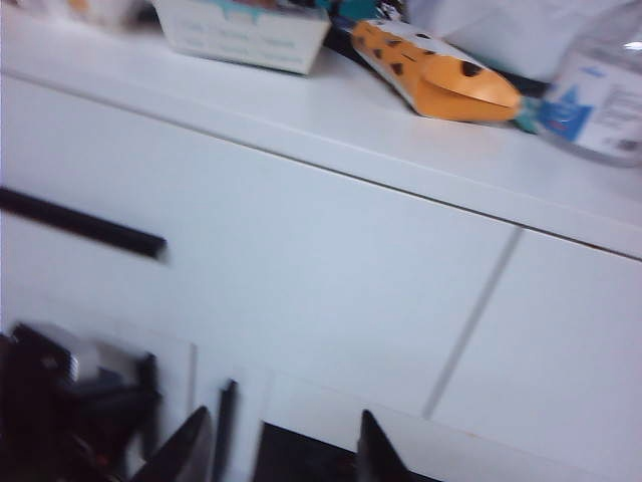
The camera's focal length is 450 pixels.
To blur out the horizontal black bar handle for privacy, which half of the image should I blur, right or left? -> left
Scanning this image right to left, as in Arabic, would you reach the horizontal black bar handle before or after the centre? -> after
